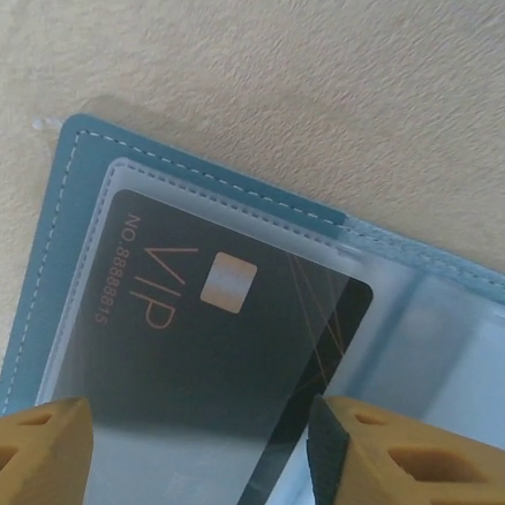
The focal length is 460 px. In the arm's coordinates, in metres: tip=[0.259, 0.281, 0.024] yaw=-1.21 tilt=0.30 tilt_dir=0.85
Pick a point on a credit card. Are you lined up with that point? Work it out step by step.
Credit card: pixel (211, 332)
Spot straight below the gripper: (208, 399)
Gap right in the image ≈ 0.001 m
Gap up in the image ≈ 0.016 m
Image right, in the arm's axes = (cos(yaw), sin(yaw)) = (cos(-1.21), sin(-1.21)) = (0.353, -0.936)
Image up, in the arm's axes = (-sin(yaw), cos(yaw)) = (0.936, 0.353)
Move = gap right × image right + gap up × image up = 0.001 × (0.353, -0.936) + 0.016 × (0.936, 0.353) = (0.015, 0.005) m
Target = tip + move = (0.259, 0.281) + (0.015, 0.005) = (0.274, 0.286) m
Distance to move = √(0.015² + 0.005²) = 0.016 m
Lined up (within 0.02 m)? 0.016 < 0.02, so yes
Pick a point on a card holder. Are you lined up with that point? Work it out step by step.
Card holder: pixel (245, 265)
Spot straight below the gripper: (208, 399)
Gap right in the image ≈ 0.007 m
Gap up in the image ≈ 0.030 m
Image right, in the arm's axes = (cos(yaw), sin(yaw)) = (cos(-1.21), sin(-1.21)) = (0.353, -0.936)
Image up, in the arm's axes = (-sin(yaw), cos(yaw)) = (0.936, 0.353)
Move = gap right × image right + gap up × image up = 0.007 × (0.353, -0.936) + 0.030 × (0.936, 0.353) = (0.031, 0.004) m
Target = tip + move = (0.259, 0.281) + (0.031, 0.004) = (0.290, 0.285) m
Distance to move = √(0.031² + 0.004²) = 0.031 m
Lined up (within 0.02 m)? 0.031 ≥ 0.02, so no
